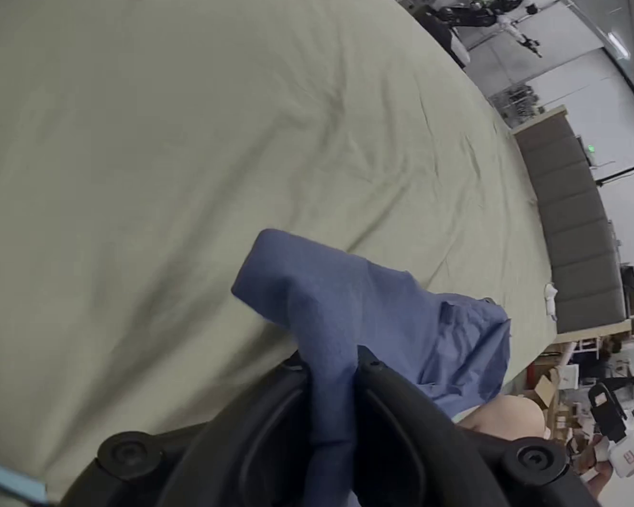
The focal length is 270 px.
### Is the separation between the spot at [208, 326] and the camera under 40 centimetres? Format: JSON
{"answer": true}

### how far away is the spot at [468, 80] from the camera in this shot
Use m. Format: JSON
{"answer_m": 0.858}

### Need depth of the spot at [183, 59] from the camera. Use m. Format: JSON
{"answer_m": 0.175}

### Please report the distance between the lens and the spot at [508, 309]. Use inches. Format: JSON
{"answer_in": 18.9}

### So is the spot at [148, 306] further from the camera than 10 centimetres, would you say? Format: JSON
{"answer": true}

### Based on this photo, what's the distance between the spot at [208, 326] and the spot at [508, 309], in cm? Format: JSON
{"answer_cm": 57.6}

